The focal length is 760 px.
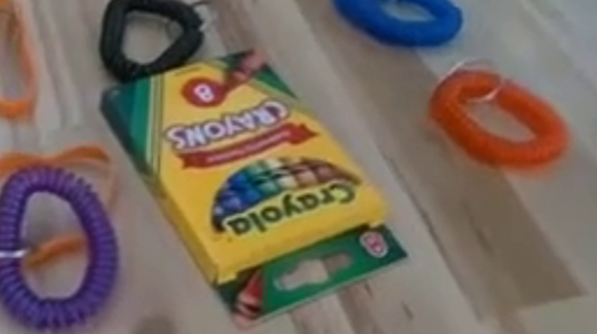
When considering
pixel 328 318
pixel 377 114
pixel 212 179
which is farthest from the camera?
pixel 377 114

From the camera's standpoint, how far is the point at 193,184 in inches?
10.50

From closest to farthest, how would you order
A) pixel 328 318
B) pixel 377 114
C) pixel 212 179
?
pixel 328 318, pixel 212 179, pixel 377 114

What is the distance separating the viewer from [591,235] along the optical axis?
298mm

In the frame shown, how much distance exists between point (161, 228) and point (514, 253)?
128 millimetres

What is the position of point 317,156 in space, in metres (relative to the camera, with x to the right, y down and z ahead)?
(0.006, -0.003, 0.287)

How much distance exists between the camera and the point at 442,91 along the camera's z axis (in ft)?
1.088

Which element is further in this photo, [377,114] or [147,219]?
[377,114]

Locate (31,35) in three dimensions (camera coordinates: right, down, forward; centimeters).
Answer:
(-11.8, -5.8, 32.3)

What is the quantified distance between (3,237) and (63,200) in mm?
26

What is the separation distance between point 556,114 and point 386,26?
0.083m

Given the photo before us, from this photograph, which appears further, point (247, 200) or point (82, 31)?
point (82, 31)

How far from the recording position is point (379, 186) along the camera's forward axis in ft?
0.972

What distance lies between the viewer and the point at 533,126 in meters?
0.333

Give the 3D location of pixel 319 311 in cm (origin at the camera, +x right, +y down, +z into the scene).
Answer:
(0.6, 4.8, 25.0)

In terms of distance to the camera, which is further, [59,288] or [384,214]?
[384,214]

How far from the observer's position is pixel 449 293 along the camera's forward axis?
0.873 ft

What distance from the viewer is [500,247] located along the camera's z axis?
0.936 feet

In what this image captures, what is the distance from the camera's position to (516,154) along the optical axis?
0.315 metres

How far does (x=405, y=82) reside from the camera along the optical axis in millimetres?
344

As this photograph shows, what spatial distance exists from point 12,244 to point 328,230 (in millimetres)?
108

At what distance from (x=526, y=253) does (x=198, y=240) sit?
121 millimetres

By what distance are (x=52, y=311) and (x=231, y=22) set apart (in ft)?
0.583
